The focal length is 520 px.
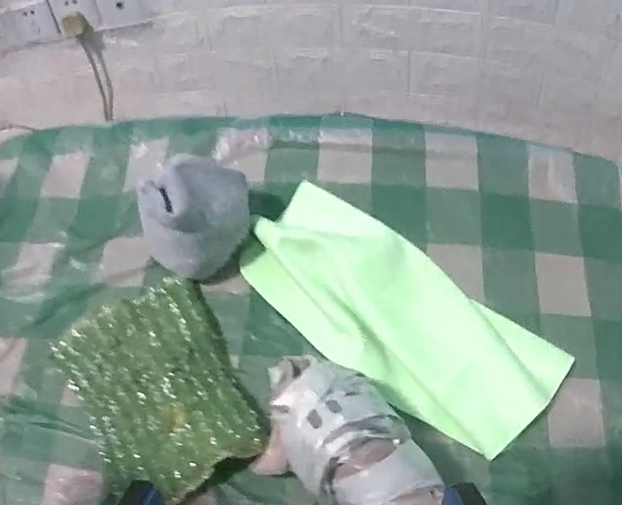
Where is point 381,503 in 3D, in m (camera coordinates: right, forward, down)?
(0.024, 0.158, 0.083)

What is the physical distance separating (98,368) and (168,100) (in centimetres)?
71.2

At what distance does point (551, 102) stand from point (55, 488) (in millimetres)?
783

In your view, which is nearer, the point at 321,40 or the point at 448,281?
the point at 448,281

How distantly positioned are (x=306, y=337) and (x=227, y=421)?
5.9cm

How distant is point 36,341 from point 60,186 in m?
0.109

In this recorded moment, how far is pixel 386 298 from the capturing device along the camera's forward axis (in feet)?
0.793

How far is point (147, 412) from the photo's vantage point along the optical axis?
21.5 cm

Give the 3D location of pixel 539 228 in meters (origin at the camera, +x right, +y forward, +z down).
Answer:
(0.126, 0.270, -0.018)

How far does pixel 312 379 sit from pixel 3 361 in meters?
0.173

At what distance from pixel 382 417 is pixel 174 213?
0.134 meters

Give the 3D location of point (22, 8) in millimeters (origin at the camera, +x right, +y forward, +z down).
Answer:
(-463, 705, -434)

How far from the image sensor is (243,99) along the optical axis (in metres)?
0.831

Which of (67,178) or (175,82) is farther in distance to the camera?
(175,82)

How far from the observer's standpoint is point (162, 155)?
306 mm

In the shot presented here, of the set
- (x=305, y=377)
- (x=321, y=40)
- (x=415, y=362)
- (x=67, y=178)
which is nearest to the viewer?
(x=305, y=377)

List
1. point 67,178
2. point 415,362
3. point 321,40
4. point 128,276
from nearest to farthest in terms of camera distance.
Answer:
point 415,362, point 128,276, point 67,178, point 321,40

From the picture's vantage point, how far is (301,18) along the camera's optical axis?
698mm

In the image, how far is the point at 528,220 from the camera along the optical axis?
0.894 ft

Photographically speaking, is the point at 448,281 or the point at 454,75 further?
the point at 454,75

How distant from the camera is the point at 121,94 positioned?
2.782 feet

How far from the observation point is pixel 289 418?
0.179 metres

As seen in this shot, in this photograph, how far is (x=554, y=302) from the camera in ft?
0.814
